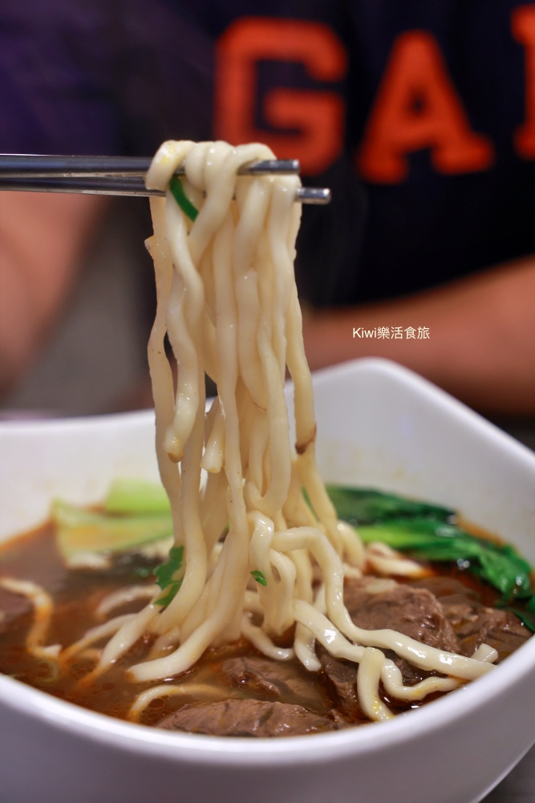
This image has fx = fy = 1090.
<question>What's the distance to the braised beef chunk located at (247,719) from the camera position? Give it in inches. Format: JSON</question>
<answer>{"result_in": 11.8}</answer>
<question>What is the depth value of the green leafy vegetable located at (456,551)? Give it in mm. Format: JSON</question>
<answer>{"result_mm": 389}</answer>
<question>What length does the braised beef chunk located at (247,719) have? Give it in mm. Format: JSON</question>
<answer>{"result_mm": 47}</answer>
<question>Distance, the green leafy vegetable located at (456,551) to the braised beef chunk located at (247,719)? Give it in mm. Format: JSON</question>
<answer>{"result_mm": 120}</answer>
